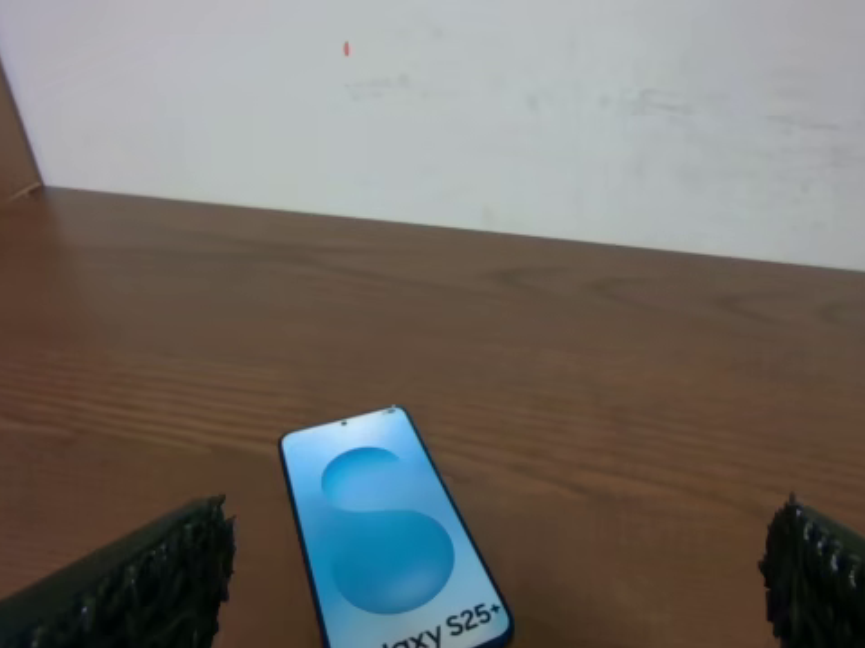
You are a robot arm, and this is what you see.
How far in front of the end effector tip, along its axis, is the phone seen at (405,594)? (in centimeters) Return JSON.
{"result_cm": 10.4}
lateral delta fingertips to the phone seen at (405,594)
(in centimeters) Return JSON. Count left as positive.
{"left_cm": 4.2}
In the gripper's frame, what's the up/down move from the current aim to the phone seen at (405,594)? (in centimeters) Return JSON. Count up as positive.
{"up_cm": -14.3}
